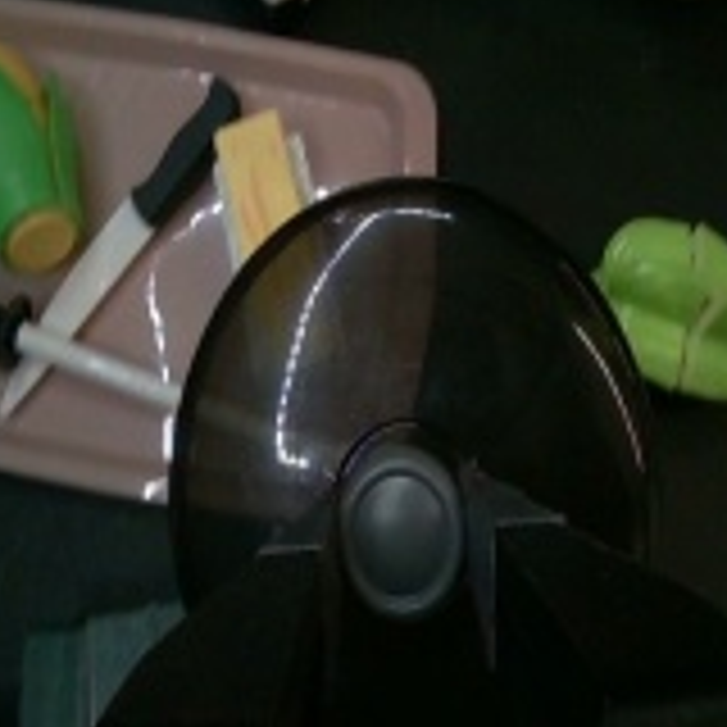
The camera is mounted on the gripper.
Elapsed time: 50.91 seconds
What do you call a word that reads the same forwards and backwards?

A palindrome

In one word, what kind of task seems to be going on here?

Cooking

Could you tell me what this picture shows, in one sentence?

A dark gripper is in front of a round, see-through lid with a dark knob, with a pinkish tray holding a knife, a toy corn and other items behind it and a green toy vegetable off to the right on a dark surface.

If I drew a straight line from the spot near [170, 56] to the surface at [20, 188], how long would it be?

0.075 metres

Depth reading at the spot near [170, 56]?

0.305 metres

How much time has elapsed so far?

50.91 seconds

